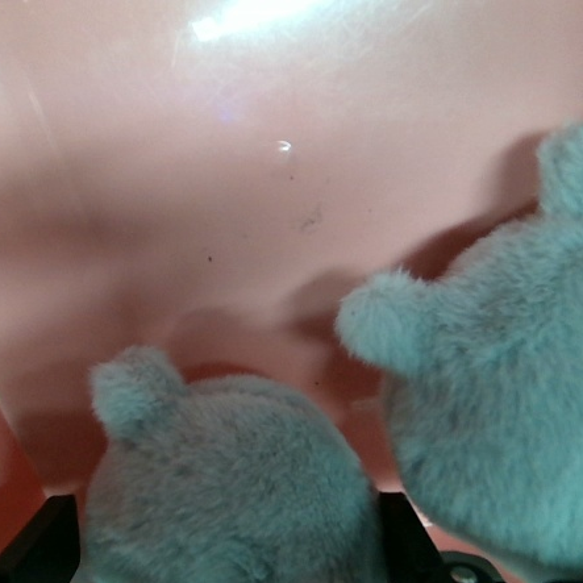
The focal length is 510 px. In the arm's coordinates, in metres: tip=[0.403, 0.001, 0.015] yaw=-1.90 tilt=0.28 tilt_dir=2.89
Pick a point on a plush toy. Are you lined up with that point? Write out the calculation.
Plush toy: pixel (233, 513)
Spot straight below the gripper: (230, 462)
Offset right in the image: about 0.003 m
Offset up in the image: about 0.031 m (as if seen from straight overhead; perspective puts the point's pixel below the landing spot)
Image right, in the arm's axes = (cos(yaw), sin(yaw)) = (cos(-1.90), sin(-1.90)) = (-0.323, -0.946)
Image up, in the arm's axes = (-sin(yaw), cos(yaw)) = (0.946, -0.323)
Move = offset right * image right + offset up * image up = 0.003 * (-0.323, -0.946) + 0.031 * (0.946, -0.323) = (0.028, -0.013) m
Target = tip + move = (0.403, 0.001) + (0.028, -0.013) = (0.431, -0.012) m
Distance to move = sqrt(0.028^2 + (-0.013)^2) = 0.031 m
Lined up (within 0.02 m)? 0.031 >= 0.02, so no
